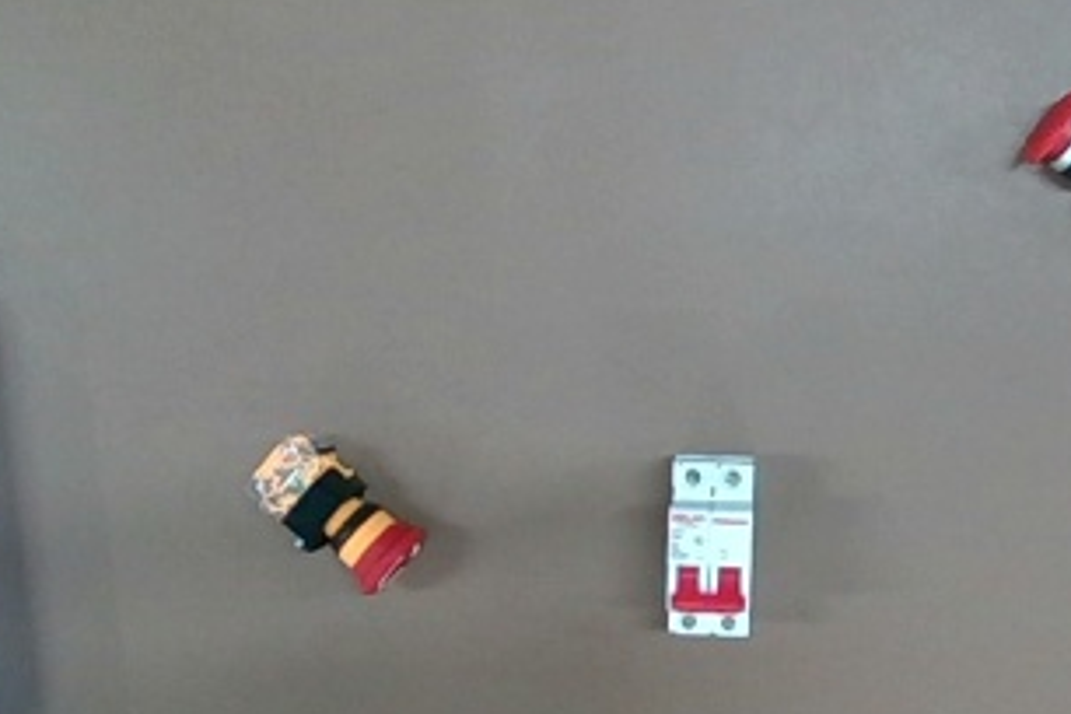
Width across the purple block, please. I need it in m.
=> not in the image
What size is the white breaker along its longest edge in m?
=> 0.077 meters
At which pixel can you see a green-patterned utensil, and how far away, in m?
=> no green-patterned utensil in view
